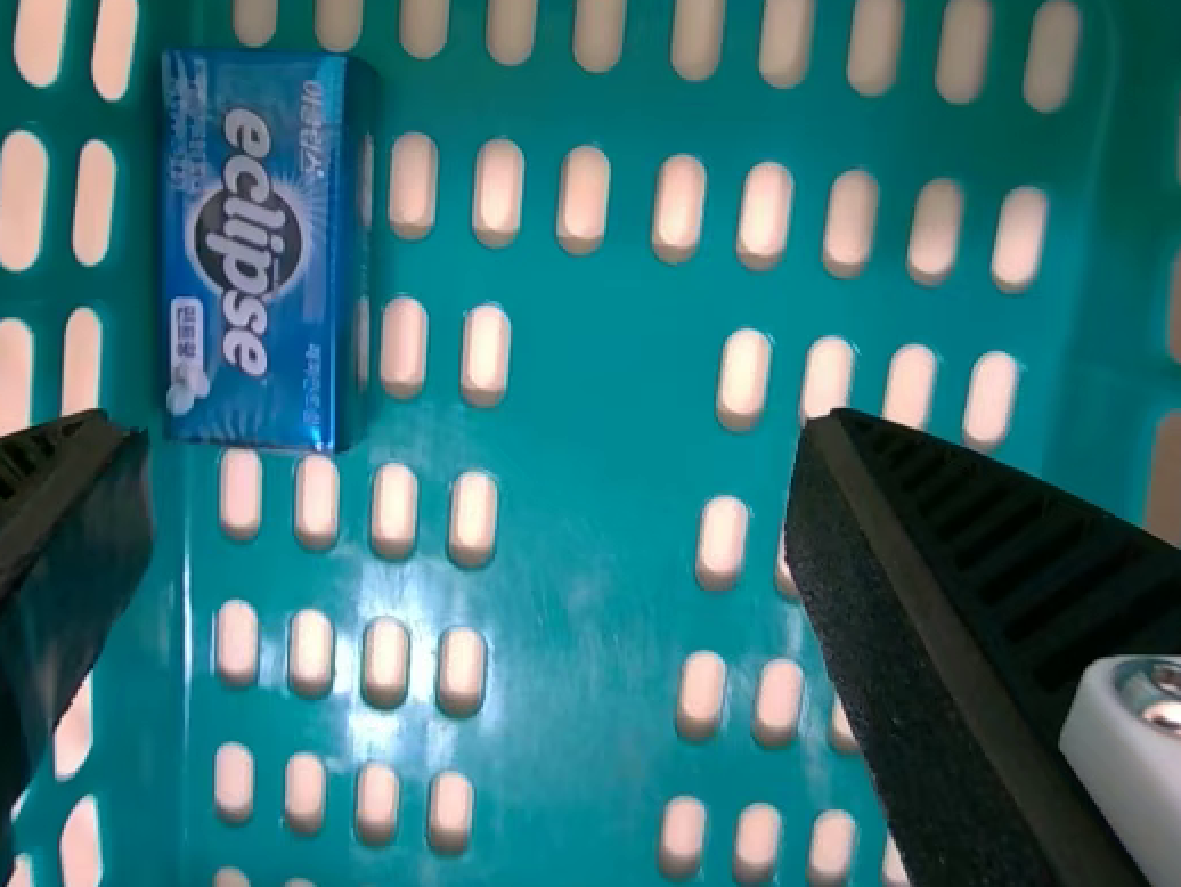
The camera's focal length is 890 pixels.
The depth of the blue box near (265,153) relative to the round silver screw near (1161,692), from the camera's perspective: farther.
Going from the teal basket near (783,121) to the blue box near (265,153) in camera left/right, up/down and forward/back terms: 10.1 centimetres left, 0.9 centimetres down and 1.3 centimetres back.
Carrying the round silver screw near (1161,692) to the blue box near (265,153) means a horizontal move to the left in the frame.
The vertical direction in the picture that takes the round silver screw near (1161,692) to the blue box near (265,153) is up.
